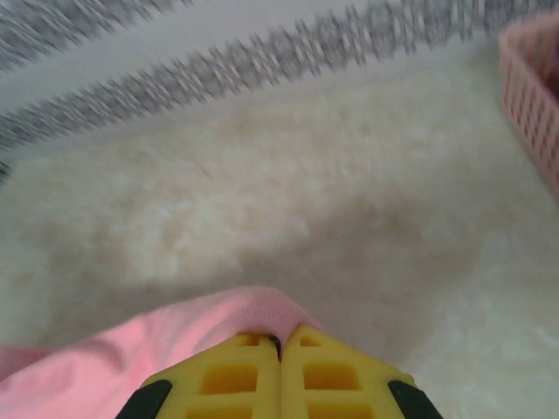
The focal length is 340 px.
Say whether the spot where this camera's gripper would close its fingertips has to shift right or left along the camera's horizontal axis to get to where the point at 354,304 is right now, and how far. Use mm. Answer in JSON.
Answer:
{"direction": "right", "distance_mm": 68}

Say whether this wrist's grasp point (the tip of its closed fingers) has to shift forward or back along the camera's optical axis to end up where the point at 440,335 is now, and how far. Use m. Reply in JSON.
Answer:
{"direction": "forward", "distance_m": 0.183}

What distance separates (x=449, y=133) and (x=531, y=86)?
0.098 m

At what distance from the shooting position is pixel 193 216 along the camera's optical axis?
0.450 meters

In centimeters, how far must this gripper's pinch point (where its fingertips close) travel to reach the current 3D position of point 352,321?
23.2

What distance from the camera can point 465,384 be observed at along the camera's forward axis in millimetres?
254

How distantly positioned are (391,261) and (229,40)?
0.331m

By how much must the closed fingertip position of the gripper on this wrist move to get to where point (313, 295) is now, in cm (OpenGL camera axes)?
(3.2, -4.4, -24.0)

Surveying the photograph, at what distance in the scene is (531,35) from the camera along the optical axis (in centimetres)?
30.1

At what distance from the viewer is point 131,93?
20.67 inches

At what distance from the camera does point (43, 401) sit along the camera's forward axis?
0.835 feet

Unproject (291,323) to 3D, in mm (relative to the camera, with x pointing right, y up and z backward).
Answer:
(3, -28, -87)

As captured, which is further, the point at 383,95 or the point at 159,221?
the point at 159,221

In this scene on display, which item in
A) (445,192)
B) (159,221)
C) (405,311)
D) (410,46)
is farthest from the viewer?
(159,221)

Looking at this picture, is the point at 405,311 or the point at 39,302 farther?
the point at 39,302

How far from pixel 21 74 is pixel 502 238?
26.46 inches

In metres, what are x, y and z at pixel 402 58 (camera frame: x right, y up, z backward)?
(0.151, 0.191, -0.421)

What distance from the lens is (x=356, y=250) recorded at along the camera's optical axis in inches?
13.44

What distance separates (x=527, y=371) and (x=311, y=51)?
39.3 cm

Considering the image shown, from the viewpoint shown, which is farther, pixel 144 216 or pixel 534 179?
pixel 144 216

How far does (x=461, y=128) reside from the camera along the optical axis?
1.216 ft

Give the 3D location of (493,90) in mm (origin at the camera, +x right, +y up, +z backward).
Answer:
(240, 138, -381)

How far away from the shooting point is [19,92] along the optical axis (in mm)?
552

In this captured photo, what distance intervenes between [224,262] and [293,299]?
0.098 metres

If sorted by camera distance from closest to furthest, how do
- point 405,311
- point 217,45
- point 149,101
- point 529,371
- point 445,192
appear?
point 529,371
point 405,311
point 445,192
point 217,45
point 149,101

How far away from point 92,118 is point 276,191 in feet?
1.246

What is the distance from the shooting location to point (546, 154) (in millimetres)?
292
